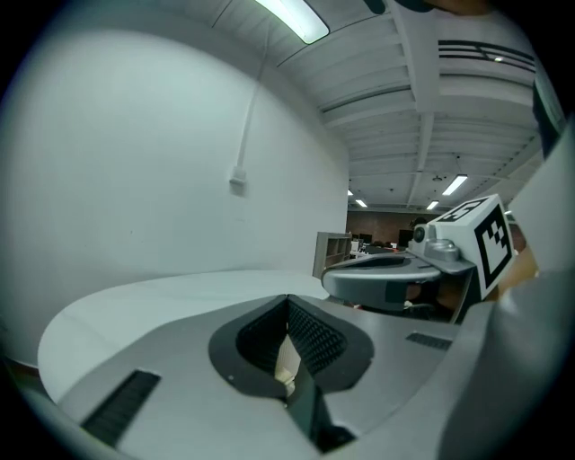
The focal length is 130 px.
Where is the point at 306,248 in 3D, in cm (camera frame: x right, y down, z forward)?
(21.7, 19.8, 140.1)

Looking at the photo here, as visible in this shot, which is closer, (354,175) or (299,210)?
(299,210)

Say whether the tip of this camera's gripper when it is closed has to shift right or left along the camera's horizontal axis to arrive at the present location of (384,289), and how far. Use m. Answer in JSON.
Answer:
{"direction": "right", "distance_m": 0.067}

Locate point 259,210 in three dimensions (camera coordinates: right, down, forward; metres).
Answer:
(-0.190, -0.134, 0.935)

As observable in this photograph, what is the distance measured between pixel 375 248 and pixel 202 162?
14.050 feet

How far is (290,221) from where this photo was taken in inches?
46.39

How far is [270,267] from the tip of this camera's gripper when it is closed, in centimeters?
98.6

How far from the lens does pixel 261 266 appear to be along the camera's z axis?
3.250 feet

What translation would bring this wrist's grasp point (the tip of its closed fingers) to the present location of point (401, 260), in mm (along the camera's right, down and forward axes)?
(120, -19, 12)

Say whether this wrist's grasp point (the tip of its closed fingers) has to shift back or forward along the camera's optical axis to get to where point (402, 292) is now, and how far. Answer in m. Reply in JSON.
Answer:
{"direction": "back", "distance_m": 0.034}

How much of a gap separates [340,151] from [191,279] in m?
2.399

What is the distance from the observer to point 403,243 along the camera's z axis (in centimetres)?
445.6

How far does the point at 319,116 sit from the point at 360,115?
517 millimetres

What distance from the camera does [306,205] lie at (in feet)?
4.375

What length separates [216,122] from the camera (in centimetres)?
62.7

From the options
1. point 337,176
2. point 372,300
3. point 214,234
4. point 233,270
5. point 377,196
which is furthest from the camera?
point 377,196

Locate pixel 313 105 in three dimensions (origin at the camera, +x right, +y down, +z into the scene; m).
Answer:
(0.329, -1.519, 1.291)

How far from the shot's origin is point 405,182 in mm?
2932

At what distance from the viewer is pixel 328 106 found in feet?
4.320

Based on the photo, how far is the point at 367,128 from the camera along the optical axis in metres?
1.570

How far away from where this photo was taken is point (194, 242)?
25.50 inches

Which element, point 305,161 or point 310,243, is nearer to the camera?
point 305,161

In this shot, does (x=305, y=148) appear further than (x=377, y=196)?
No

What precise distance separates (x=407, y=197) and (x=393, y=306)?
5911 mm

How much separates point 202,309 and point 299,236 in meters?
1.013

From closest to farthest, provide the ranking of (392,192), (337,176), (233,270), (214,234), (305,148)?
(214,234) → (233,270) → (305,148) → (337,176) → (392,192)

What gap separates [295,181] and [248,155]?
1.617 ft
